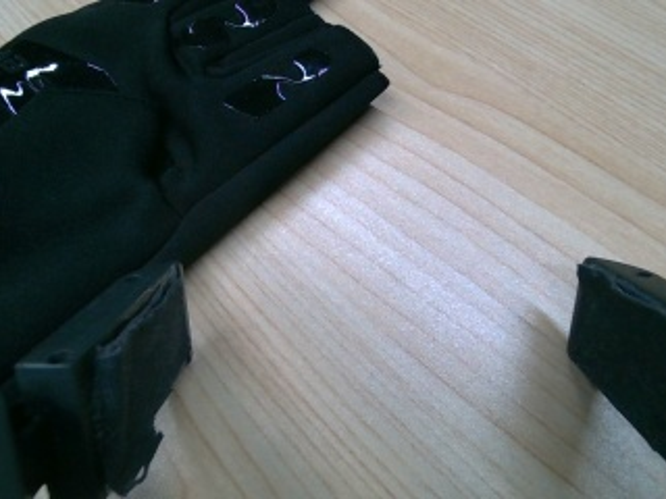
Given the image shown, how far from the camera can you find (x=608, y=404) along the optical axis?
0.103 m

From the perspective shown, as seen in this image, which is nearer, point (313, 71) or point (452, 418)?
point (452, 418)

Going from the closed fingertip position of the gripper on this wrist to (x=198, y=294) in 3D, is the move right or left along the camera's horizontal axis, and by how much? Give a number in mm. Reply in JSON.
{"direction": "left", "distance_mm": 43}

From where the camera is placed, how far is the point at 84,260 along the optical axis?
97 mm

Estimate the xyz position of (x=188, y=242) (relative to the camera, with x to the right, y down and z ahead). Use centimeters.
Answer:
(-3.3, -0.2, 10.2)

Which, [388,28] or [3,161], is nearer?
[3,161]

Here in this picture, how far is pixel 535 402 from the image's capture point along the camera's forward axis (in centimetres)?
10.1

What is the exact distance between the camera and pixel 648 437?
0.071 meters

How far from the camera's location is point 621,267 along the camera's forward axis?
0.083 m

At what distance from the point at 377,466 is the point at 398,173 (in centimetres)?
7.5

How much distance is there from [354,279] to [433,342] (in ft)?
0.080

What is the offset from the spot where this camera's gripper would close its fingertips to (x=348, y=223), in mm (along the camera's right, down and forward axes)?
(-6, -13, 11)

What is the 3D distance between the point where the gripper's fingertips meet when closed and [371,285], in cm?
0.3

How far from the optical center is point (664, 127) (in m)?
0.134

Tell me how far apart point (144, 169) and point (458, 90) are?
0.095 metres

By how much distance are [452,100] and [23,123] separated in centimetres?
11.3

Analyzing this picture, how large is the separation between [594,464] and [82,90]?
0.478 feet

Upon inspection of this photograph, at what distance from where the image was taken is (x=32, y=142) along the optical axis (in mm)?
100

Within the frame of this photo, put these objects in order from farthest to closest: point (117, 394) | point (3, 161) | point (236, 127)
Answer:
point (236, 127), point (3, 161), point (117, 394)

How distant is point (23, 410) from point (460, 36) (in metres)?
0.156

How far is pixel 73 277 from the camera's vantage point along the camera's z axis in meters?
0.095

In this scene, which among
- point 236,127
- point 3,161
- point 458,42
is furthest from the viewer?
point 458,42

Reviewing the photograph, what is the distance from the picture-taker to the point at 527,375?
0.103 meters

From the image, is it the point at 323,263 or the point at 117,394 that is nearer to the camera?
the point at 117,394

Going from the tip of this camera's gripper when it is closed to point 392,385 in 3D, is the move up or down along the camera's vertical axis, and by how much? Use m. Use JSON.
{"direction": "down", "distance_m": 0.025}

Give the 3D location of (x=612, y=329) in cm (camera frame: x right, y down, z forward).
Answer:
(4.9, 1.4, 7.8)

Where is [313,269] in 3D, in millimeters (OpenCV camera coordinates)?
(-5, 5, 116)
